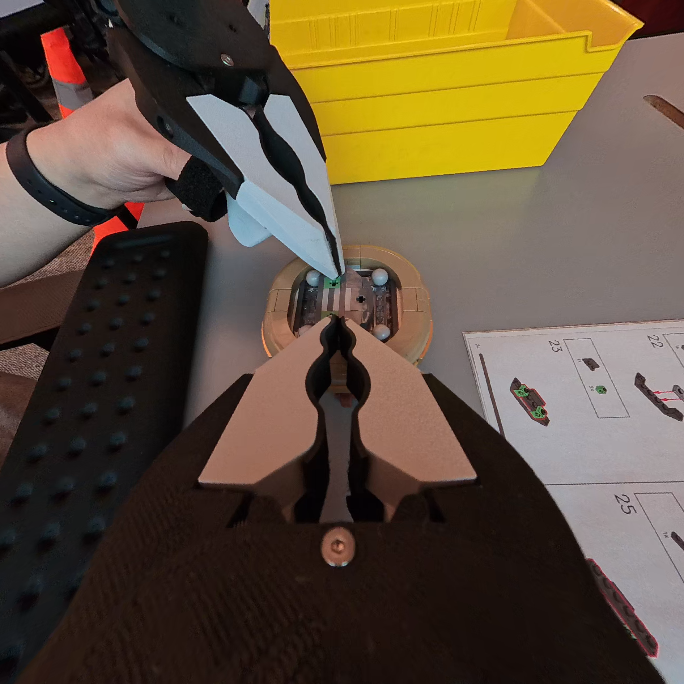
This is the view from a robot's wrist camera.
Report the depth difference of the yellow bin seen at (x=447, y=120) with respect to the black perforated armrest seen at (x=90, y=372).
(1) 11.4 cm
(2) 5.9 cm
2
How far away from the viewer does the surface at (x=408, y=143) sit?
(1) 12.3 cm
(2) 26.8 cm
2
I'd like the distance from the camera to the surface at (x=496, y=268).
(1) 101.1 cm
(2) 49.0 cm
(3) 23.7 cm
3
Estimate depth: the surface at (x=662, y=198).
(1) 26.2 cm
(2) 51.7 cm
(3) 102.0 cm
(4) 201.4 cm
1
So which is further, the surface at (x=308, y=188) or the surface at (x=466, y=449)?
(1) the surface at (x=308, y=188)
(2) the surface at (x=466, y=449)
1
